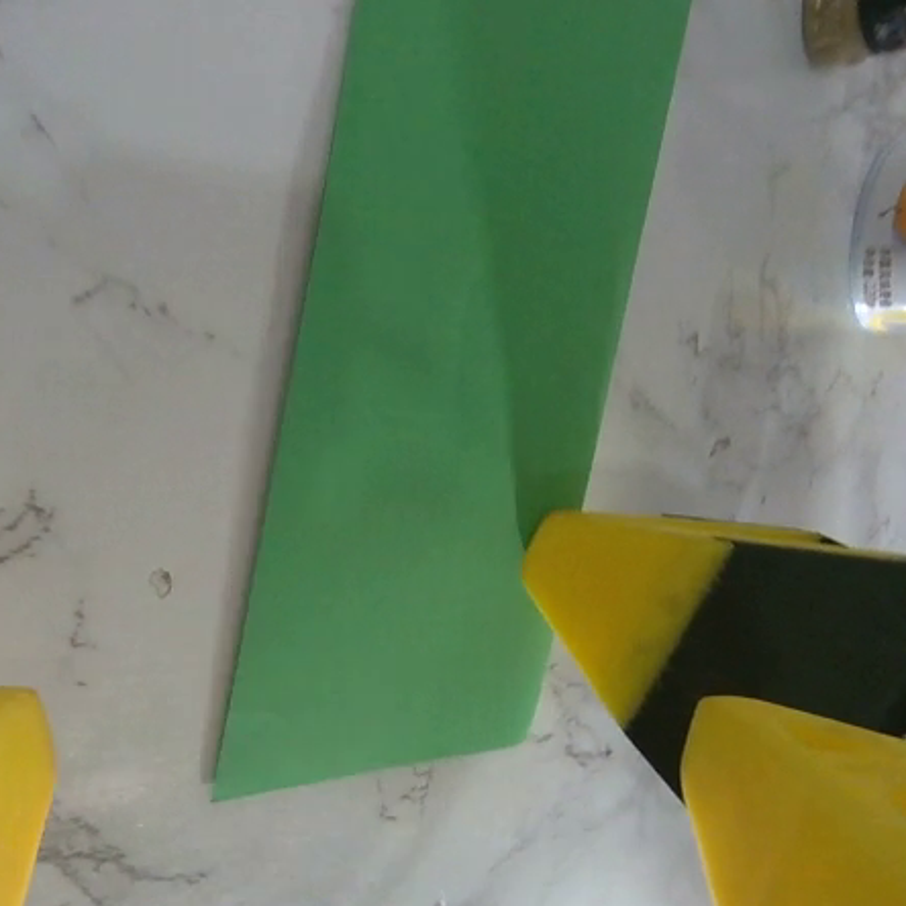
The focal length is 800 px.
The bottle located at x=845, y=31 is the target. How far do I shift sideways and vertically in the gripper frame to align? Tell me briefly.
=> Go 0.143 metres to the right and 0.075 metres up.
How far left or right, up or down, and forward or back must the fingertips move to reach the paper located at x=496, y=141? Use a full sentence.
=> Your fingertips get to the paper located at x=496, y=141 if you move the hand 0.026 metres to the right, 0.053 metres up and 0.113 metres forward.
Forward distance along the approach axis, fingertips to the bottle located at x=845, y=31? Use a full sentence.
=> The along-axis distance from the fingertips to the bottle located at x=845, y=31 works out to 0.212 metres.
